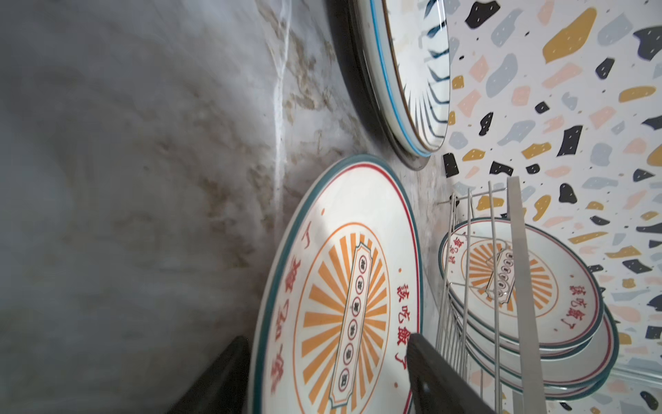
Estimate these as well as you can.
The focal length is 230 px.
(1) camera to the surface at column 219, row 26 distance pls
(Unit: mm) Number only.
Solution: 95
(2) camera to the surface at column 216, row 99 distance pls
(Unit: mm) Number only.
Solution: 92
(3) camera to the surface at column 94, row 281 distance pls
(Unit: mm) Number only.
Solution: 63
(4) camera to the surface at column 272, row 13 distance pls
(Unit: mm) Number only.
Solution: 117
